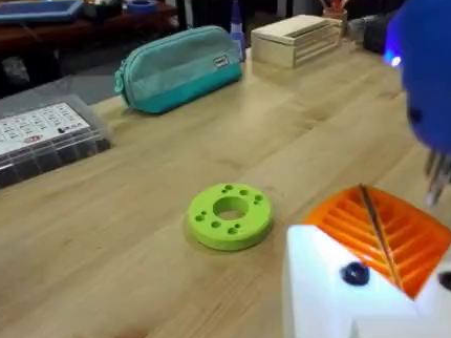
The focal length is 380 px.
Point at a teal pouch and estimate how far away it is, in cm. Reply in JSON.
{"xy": [181, 66], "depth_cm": 62.9}
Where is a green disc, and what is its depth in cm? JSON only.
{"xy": [228, 215], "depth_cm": 42.0}
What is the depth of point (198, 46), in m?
0.65
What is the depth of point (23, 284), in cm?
34.8
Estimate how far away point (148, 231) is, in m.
0.40
